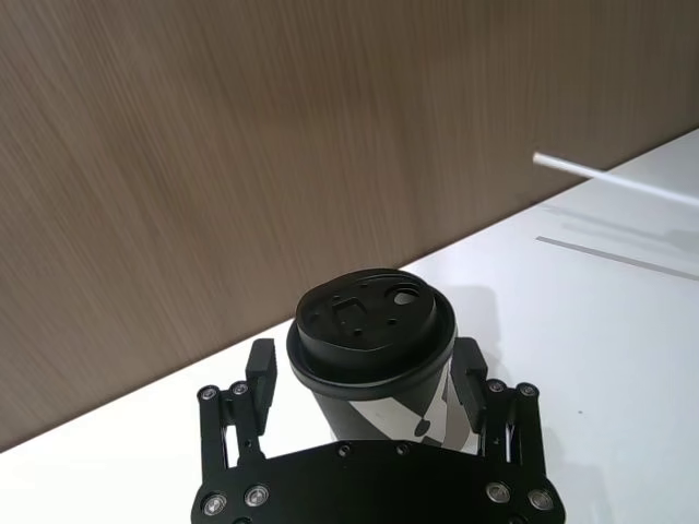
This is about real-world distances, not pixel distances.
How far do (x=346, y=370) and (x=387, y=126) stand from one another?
269mm

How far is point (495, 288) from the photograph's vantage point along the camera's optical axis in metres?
0.382

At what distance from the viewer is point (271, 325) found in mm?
414

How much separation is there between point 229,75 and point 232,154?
5.7 cm

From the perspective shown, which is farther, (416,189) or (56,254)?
(416,189)

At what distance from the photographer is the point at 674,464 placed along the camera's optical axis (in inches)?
8.79

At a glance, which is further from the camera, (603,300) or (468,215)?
(468,215)

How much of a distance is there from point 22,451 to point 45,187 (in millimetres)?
214

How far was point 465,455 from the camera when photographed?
0.116m

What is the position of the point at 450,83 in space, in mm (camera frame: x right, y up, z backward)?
(95, 169, -399)

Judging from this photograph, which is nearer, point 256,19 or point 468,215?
point 256,19

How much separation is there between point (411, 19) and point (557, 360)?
295 mm

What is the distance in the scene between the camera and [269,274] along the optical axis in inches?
15.43

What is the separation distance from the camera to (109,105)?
28.8 centimetres

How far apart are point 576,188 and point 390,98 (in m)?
0.286

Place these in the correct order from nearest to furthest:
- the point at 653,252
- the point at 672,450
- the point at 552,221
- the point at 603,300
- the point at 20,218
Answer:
1. the point at 672,450
2. the point at 20,218
3. the point at 603,300
4. the point at 653,252
5. the point at 552,221

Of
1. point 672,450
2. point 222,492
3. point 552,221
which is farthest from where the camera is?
point 552,221

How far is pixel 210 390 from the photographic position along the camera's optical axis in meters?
0.152

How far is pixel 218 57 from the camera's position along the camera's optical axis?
0.306m

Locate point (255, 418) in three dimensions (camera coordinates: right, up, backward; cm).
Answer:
(-3.2, -5.3, -14.8)

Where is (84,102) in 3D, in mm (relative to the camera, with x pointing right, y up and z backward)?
(-174, 107, -281)

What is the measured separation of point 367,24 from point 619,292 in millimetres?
298

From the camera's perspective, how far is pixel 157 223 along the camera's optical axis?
33.1 cm
